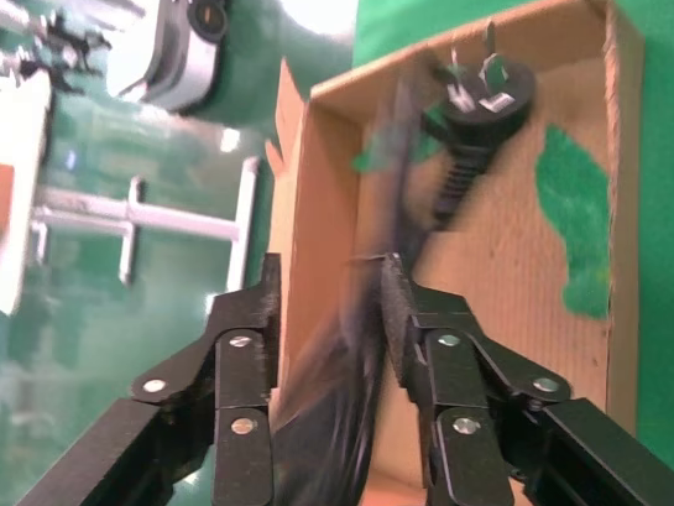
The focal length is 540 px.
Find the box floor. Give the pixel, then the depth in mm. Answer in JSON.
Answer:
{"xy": [518, 249], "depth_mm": 286}

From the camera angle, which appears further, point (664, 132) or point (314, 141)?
point (314, 141)

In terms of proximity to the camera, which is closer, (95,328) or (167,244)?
(167,244)

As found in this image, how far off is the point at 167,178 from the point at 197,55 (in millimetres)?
553

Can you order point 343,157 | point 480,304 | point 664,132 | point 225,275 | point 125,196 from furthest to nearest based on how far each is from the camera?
point 125,196, point 225,275, point 343,157, point 480,304, point 664,132

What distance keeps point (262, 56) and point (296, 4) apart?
206 millimetres

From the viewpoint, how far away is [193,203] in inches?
81.87

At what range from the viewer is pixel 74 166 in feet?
10.017

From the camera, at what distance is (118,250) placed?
8.257 ft

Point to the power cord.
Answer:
(356,347)

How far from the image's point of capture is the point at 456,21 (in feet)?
1.068

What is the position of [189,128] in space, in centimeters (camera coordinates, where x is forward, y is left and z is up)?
(215.5, 59.8, 50.6)

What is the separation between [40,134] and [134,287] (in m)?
1.215

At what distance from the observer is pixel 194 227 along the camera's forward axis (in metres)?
1.550

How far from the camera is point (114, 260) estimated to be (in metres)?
2.536

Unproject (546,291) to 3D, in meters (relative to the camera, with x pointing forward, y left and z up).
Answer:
(0.273, -0.103, -0.019)

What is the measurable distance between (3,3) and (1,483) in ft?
11.081

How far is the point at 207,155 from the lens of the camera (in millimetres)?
2047

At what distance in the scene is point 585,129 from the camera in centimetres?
26.7
